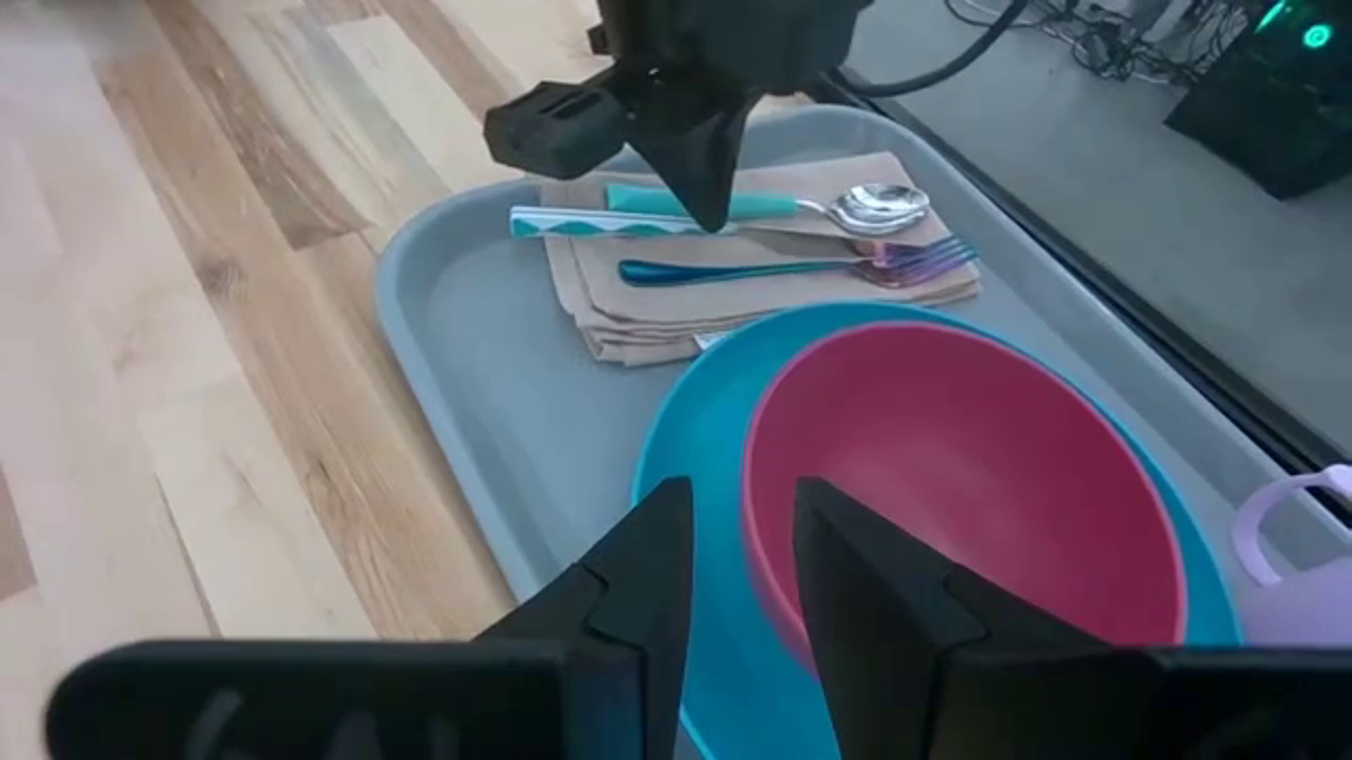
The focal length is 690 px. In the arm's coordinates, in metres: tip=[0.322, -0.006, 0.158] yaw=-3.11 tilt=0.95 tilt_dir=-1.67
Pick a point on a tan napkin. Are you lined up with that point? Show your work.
Tan napkin: pixel (641, 324)
Spot straight below the gripper: (629, 689)
Gap right in the image ≈ -0.001 m
Gap up in the image ≈ 0.168 m
Image right, in the arm's axes = (cos(yaw), sin(yaw)) = (cos(-3.11), sin(-3.11)) = (-1.000, -0.032)
Image up, in the arm's axes = (-sin(yaw), cos(yaw)) = (0.032, -1.000)
Move = gap right · image right + gap up · image up = -0.001 · (-1.000, -0.032) + 0.168 · (0.032, -1.000) = (0.006, -0.168) m
Goal = tip + move = (0.322, -0.006) + (0.006, -0.168) = (0.328, -0.174) m
Length of the move = √(0.006² + (-0.168)²) = 0.168 m
Lined up (within 0.02 m)? 0.168 ≥ 0.02, so no
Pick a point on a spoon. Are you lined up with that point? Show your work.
Spoon: pixel (875, 210)
Spot straight below the gripper: (629, 689)
Gap right in the image ≈ 0.141 m
Gap up in the image ≈ 0.276 m
Image right, in the arm's axes = (cos(yaw), sin(yaw)) = (cos(-3.11), sin(-3.11)) = (-1.000, -0.032)
Image up, in the arm's axes = (-sin(yaw), cos(yaw)) = (0.032, -1.000)
Move = gap right · image right + gap up · image up = 0.141 · (-1.000, -0.032) + 0.276 · (0.032, -1.000) = (-0.132, -0.281) m
Goal = tip + move = (0.322, -0.006) + (-0.132, -0.281) = (0.190, -0.287) m
Length of the move = √((-0.132)² + (-0.281)²) = 0.310 m
Lined up (within 0.02 m)? 0.310 ≥ 0.02, so no
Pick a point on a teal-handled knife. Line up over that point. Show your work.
Teal-handled knife: pixel (630, 199)
Spot straight below the gripper: (629, 689)
Gap right in the image ≈ -0.010 m
Gap up in the image ≈ 0.250 m
Image right, in the arm's axes = (cos(yaw), sin(yaw)) = (cos(-3.11), sin(-3.11)) = (-1.000, -0.032)
Image up, in the arm's axes = (-sin(yaw), cos(yaw)) = (0.032, -1.000)
Move = gap right · image right + gap up · image up = -0.010 · (-1.000, -0.032) + 0.250 · (0.032, -1.000) = (0.018, -0.250) m
Goal = tip + move = (0.322, -0.006) + (0.018, -0.250) = (0.340, -0.256) m
Length of the move = √(0.018² + (-0.250)²) = 0.251 m
Lined up before the move (within 0.02 m)? 0.251 ≥ 0.02, so no
